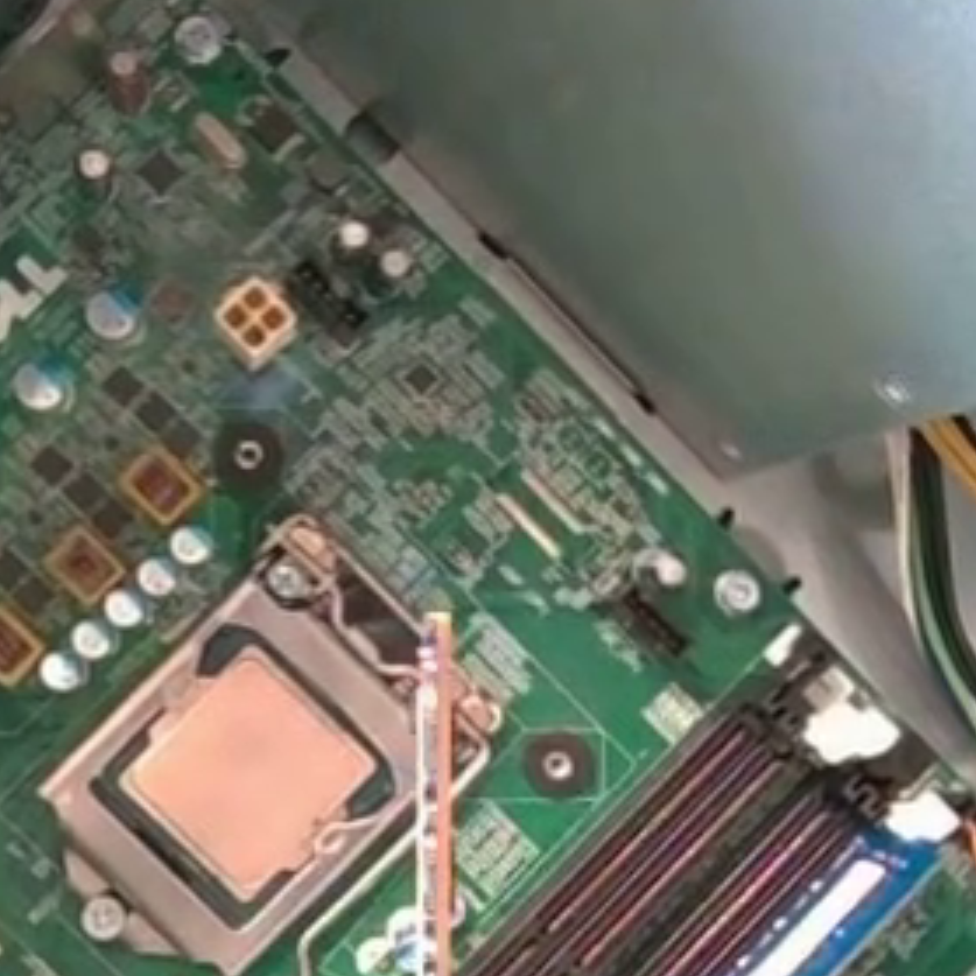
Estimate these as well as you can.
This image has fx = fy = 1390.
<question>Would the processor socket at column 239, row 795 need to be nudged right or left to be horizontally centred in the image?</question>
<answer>right</answer>
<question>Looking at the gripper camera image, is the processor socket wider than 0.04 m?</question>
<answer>Yep</answer>
